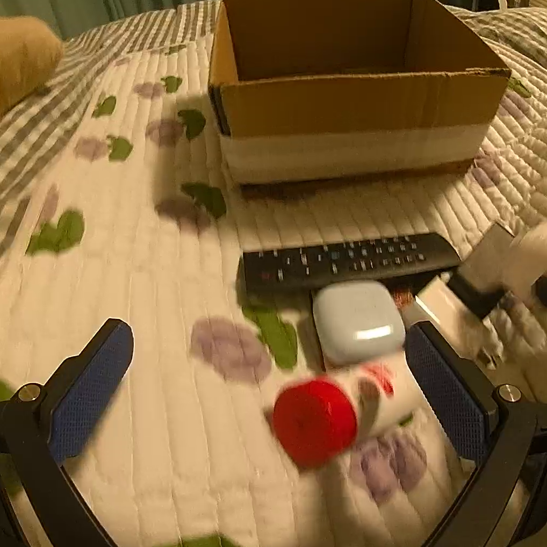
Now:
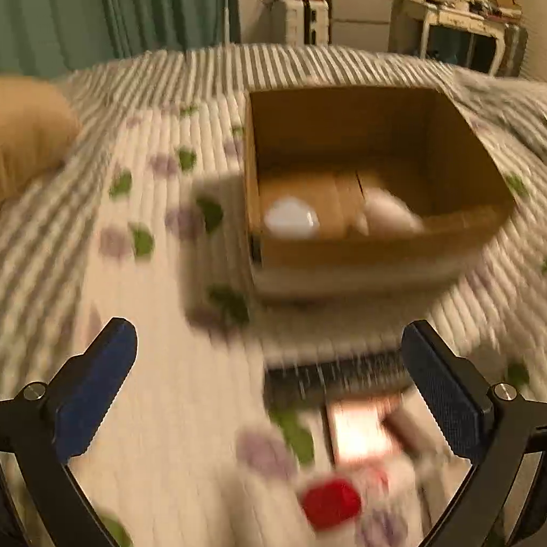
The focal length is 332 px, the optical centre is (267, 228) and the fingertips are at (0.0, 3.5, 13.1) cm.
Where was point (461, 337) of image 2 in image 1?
[473, 229]
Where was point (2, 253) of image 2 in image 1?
out of view
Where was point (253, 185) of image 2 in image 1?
[227, 70]
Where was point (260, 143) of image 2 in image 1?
[239, 46]
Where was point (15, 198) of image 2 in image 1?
[0, 117]
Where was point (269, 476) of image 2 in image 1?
[231, 374]
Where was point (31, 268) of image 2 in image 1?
[4, 165]
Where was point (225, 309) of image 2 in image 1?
[201, 203]
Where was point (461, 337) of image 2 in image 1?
[472, 229]
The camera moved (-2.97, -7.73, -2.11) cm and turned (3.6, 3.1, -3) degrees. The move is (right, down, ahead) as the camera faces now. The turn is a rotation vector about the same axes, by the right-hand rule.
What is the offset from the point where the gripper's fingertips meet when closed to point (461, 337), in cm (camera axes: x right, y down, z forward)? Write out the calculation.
Same point in image 1: (473, 229)
Lens distortion: too large to triangulate
Depth by eye ≈ 26.2 cm
Right of the camera ≈ 18.3 cm
Down from the camera ≈ 10.2 cm
From the fingertips = (right, down, depth) - fingertips = (18.3, 10.2, 26.2) - (0.0, 3.5, 13.1) = (18.3, 6.7, 13.1) cm
Would the fingertips close on that exact spot? no
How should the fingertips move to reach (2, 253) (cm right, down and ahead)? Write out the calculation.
Same point in image 1: out of view, so can't triangulate
Depth by eye ≈ 18.9 cm
Right of the camera ≈ -19.8 cm
Down from the camera ≈ 1.9 cm
From the fingertips = (right, down, depth) - fingertips = (-19.8, 1.9, 18.9) - (0.0, 3.5, 13.1) = (-19.8, -1.6, 5.8) cm
Would the fingertips close on that exact spot? no
